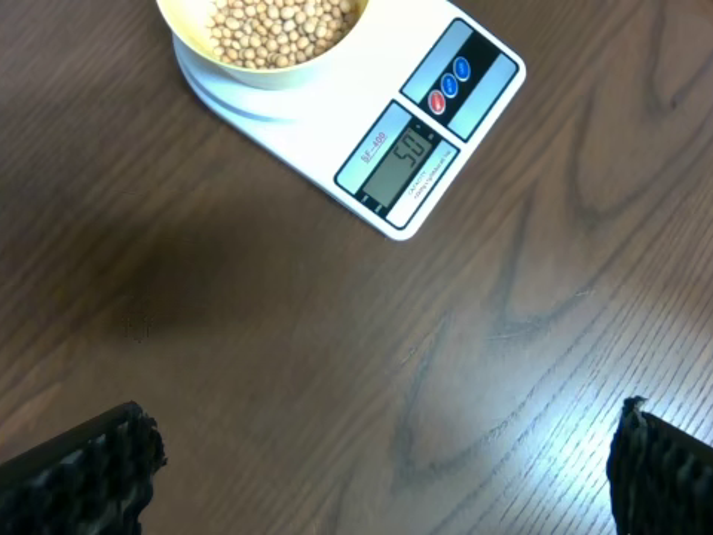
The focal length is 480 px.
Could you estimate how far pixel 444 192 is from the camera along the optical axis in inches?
12.79

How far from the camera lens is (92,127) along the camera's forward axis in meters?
0.34

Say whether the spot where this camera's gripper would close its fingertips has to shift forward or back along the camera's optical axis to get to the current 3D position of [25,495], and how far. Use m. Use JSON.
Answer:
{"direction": "back", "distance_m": 0.028}

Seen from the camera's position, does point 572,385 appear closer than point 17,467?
No

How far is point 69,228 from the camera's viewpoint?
1.084 ft

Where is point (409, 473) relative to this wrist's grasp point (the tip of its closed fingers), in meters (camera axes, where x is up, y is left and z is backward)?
(-0.097, -0.028, -0.209)

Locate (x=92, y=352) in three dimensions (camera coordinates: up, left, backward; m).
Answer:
(-0.055, 0.169, -0.319)

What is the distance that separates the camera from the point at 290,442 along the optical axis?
30.8 centimetres

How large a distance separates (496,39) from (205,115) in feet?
0.67

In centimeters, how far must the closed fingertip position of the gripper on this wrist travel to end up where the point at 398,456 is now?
22.8

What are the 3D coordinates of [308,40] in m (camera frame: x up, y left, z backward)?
(0.131, 0.028, -0.281)

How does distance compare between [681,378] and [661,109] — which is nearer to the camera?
[681,378]

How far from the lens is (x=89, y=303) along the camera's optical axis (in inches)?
12.73

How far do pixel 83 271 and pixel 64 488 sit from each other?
287 millimetres

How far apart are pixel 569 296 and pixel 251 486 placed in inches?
9.42

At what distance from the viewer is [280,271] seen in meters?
0.32

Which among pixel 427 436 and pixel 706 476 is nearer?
pixel 706 476

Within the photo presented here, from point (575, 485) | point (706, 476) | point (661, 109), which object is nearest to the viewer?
point (706, 476)

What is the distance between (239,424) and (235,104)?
0.20 meters

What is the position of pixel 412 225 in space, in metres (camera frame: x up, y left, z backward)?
(0.027, -0.036, -0.308)

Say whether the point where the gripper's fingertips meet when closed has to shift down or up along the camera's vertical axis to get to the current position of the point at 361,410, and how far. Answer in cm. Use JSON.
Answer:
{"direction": "down", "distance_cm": 5.8}

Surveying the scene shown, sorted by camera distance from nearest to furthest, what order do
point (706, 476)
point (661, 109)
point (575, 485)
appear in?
point (706, 476) < point (575, 485) < point (661, 109)

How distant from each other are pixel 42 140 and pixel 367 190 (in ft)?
0.74

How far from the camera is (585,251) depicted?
31.7cm

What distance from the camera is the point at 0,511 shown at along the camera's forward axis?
64 mm

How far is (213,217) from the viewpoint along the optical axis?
0.33 m

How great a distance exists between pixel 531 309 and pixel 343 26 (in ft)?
0.70
